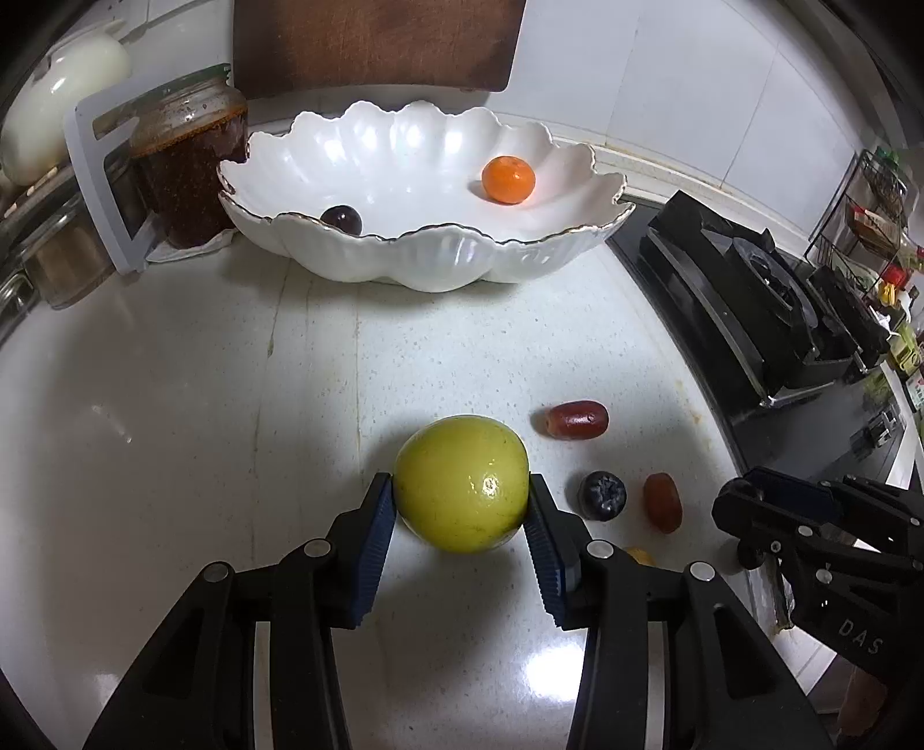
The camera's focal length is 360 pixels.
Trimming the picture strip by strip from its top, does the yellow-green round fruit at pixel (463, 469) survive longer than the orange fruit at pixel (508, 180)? Yes.
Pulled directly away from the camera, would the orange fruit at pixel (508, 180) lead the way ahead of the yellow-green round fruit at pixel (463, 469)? Yes.
